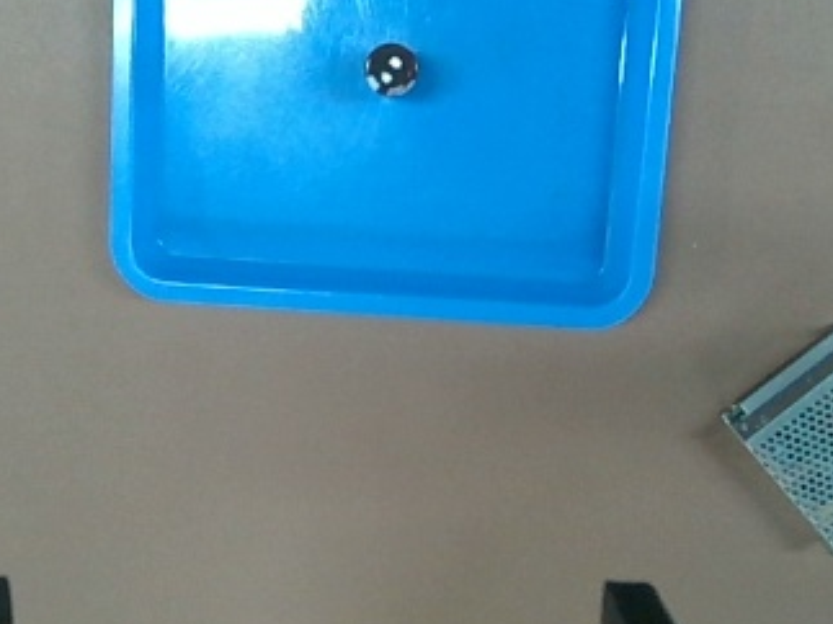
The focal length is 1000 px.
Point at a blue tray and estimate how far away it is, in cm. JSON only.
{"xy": [143, 94], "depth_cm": 61.3}
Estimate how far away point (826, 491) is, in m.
0.621
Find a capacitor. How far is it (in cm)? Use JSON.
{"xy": [393, 68], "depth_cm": 56.9}
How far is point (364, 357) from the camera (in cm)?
65.0
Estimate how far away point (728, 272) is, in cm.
63.2
